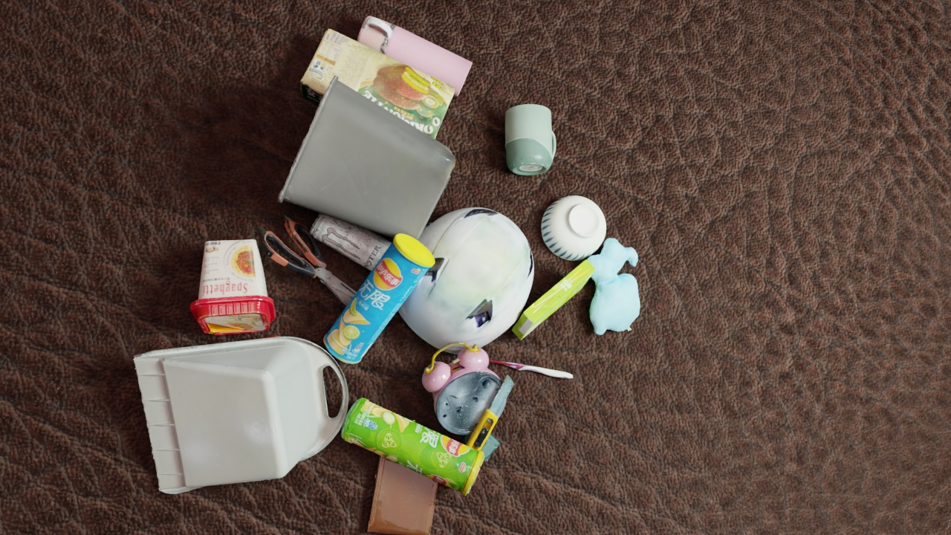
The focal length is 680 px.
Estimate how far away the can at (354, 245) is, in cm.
111.6
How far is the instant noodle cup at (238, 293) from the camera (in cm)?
104.2
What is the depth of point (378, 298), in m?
1.007
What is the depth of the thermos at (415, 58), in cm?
118.4
